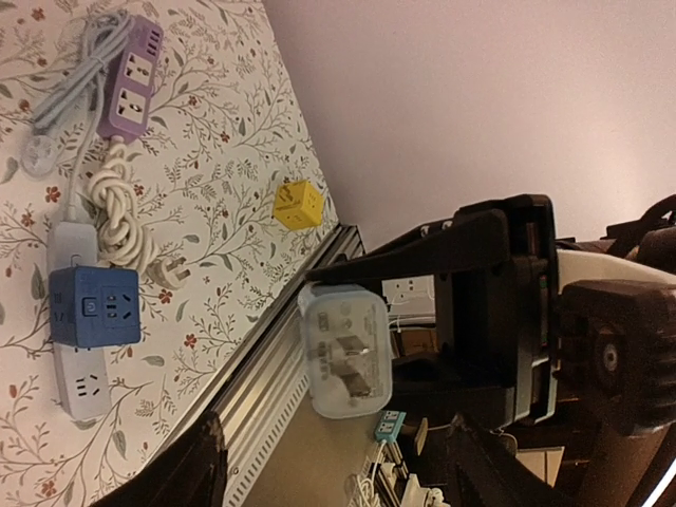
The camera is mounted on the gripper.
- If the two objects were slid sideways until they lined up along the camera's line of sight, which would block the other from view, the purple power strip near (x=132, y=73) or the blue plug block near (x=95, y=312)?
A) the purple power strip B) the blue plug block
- B
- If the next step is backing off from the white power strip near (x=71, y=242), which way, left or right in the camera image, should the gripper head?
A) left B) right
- B
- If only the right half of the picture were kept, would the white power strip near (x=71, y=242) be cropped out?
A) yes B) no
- A
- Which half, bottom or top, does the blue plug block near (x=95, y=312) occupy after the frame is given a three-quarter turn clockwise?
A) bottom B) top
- A
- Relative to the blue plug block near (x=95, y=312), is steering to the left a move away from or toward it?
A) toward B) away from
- A
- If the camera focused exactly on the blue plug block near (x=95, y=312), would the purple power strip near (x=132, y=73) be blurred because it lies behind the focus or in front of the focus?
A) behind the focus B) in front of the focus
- A
